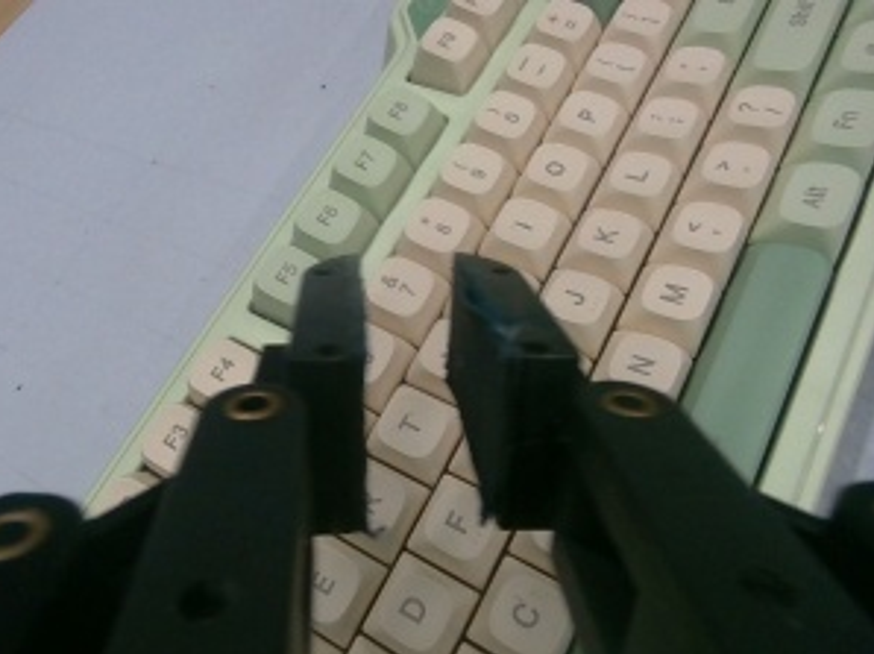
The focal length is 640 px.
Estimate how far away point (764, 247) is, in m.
0.14
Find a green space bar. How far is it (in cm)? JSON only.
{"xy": [775, 294], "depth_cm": 13.4}
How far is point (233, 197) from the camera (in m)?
0.23
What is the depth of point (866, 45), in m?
0.15
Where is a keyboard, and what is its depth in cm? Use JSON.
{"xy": [667, 151], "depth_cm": 15.8}
